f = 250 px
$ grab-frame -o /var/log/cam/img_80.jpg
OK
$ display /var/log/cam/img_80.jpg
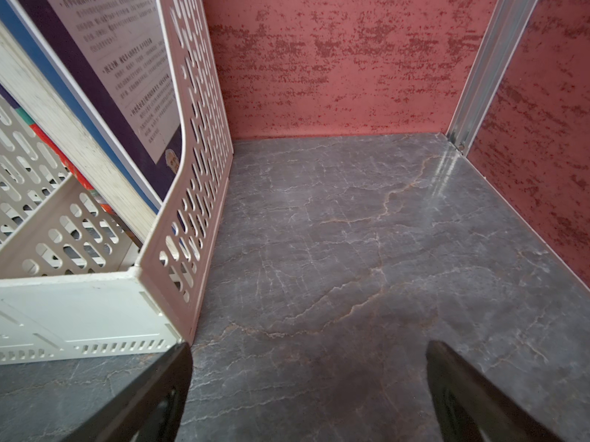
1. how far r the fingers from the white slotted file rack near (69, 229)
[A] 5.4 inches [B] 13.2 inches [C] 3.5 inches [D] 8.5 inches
[D]
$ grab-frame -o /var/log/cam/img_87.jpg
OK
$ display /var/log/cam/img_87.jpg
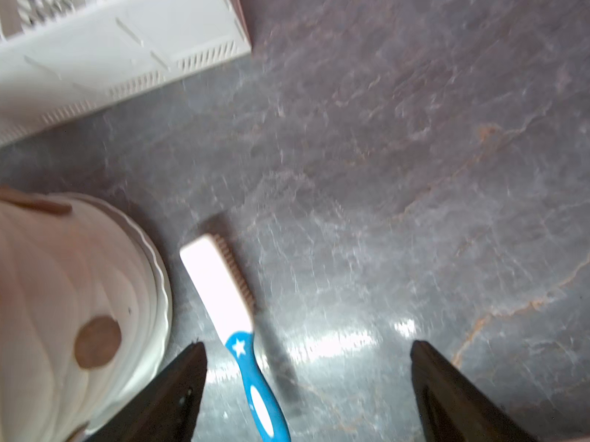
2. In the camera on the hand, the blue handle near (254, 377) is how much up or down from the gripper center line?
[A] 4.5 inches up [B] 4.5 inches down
[B]
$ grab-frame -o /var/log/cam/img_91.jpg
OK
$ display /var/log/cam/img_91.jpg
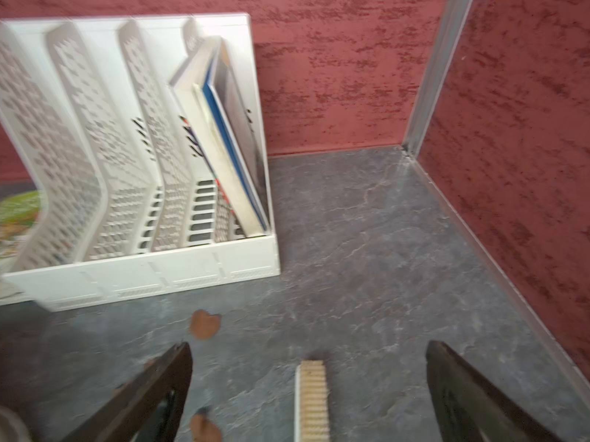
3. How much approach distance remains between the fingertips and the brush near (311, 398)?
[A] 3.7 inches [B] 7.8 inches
[A]
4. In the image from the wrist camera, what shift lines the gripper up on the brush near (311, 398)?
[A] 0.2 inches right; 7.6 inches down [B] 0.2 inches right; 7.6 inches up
[A]
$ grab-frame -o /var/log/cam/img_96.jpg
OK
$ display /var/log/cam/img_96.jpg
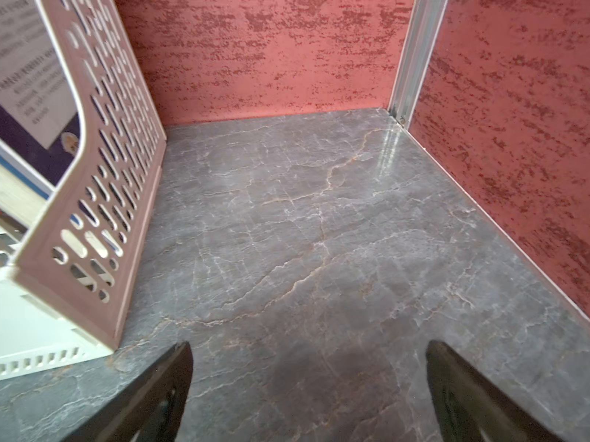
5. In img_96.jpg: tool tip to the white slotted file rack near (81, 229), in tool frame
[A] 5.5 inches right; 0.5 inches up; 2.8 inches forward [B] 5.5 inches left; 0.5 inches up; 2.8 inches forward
[B]
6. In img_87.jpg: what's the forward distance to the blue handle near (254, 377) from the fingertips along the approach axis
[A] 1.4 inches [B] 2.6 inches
[B]
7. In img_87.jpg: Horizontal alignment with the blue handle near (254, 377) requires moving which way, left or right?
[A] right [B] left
[B]
